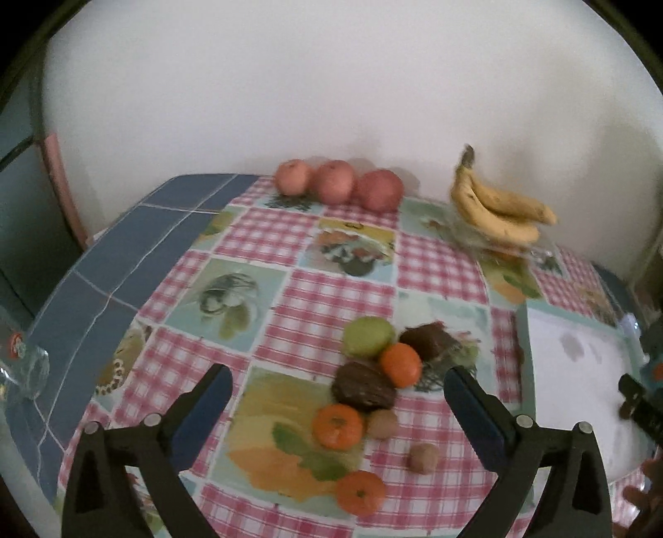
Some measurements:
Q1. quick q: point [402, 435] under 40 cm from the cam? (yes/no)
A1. Yes

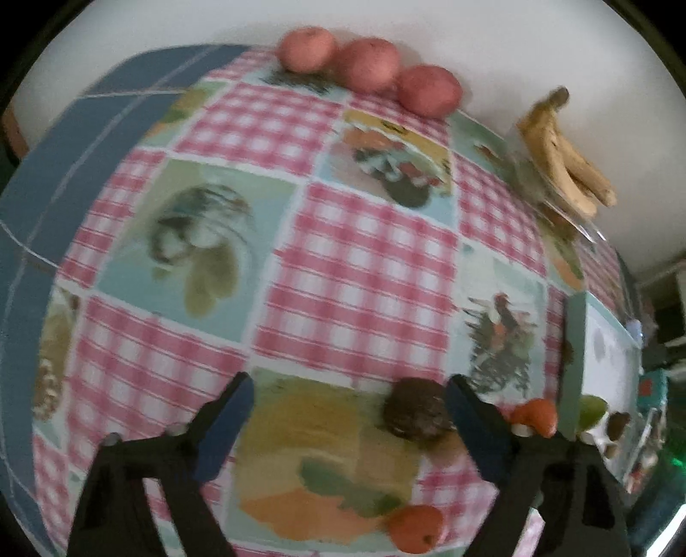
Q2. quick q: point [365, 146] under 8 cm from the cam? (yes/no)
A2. No

